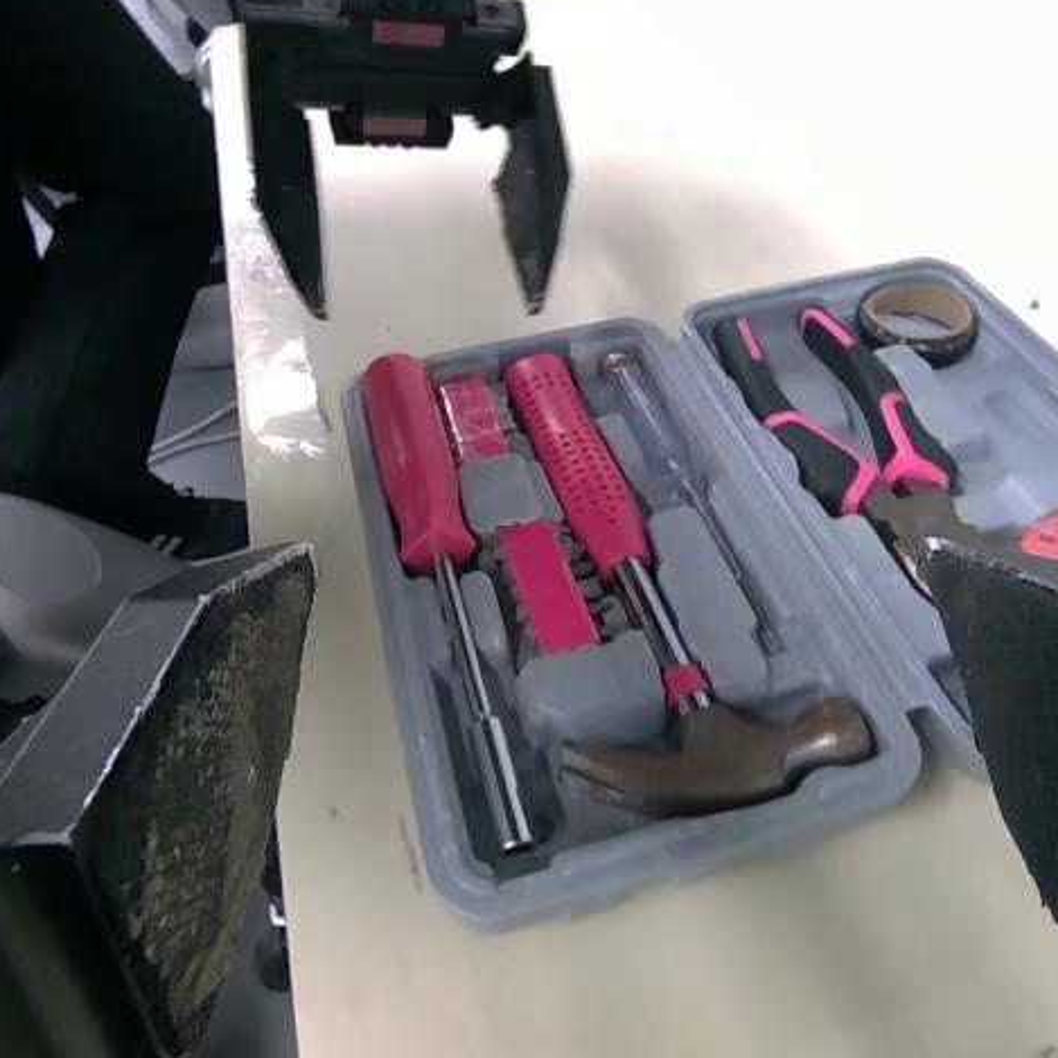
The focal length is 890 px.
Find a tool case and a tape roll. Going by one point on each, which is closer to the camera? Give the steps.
Tool case: at (1047, 436), depth ≈ 28.3 cm
Tape roll: at (919, 314), depth ≈ 33.1 cm
Compare the depths: 28.3 < 33.1
Closer to the camera: tool case
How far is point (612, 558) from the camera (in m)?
0.258
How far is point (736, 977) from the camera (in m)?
0.188
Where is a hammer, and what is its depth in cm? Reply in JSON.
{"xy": [732, 763], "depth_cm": 21.2}
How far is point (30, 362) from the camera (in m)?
0.870
